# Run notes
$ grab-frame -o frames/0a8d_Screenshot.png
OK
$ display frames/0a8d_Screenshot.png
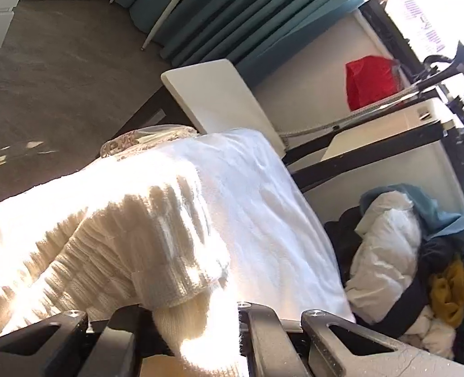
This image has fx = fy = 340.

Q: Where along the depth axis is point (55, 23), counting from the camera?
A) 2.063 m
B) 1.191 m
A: B
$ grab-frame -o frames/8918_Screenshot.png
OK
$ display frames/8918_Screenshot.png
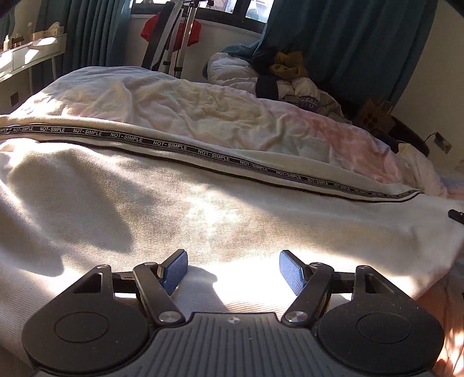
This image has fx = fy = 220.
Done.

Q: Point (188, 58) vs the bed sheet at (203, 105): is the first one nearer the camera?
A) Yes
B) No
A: B
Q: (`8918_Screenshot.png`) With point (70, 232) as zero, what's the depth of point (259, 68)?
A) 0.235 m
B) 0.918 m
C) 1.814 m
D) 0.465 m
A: B
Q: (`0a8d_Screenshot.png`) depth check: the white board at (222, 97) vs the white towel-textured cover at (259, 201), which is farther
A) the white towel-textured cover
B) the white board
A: B
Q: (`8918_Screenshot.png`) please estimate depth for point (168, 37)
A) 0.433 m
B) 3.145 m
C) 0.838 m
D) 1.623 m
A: C
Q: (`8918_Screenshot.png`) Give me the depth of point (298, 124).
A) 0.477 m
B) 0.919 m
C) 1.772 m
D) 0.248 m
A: A
